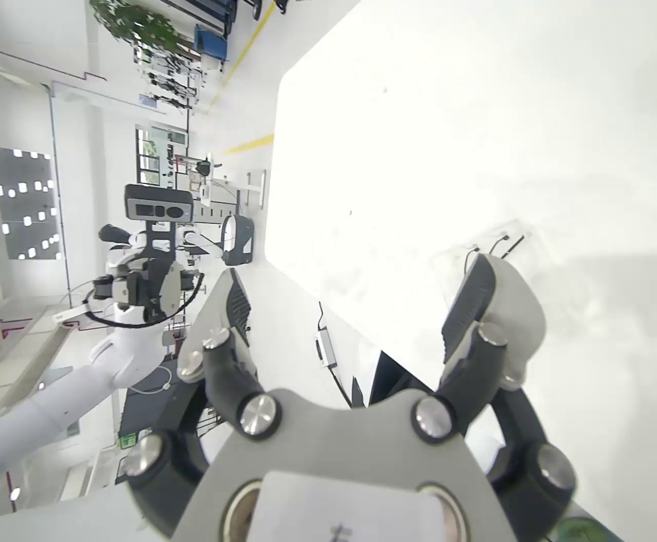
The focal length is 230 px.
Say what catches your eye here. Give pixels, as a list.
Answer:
- bagged ties (506,245)

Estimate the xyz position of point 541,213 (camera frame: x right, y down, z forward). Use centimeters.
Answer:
(18.0, -3.7, 21.3)

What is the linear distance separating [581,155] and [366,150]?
0.939 ft

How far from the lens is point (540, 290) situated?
21.3 centimetres

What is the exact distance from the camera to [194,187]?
270.8cm

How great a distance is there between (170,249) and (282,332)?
221.6 centimetres

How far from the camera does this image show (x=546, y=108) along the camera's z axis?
20.9 cm

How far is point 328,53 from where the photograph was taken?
504 mm

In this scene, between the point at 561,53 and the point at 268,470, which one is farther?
the point at 561,53

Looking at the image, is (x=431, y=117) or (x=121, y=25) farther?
(x=121, y=25)

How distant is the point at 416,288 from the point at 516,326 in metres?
0.248

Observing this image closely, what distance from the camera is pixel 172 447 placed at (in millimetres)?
60

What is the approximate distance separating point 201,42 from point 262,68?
84.46 inches

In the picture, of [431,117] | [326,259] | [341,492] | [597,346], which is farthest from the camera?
[326,259]

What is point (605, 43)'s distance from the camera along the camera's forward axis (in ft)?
0.586

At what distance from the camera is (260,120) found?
9.466 ft

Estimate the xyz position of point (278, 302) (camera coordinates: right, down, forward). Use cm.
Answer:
(-74.3, 52.5, 244.7)

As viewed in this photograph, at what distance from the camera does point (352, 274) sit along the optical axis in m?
0.430
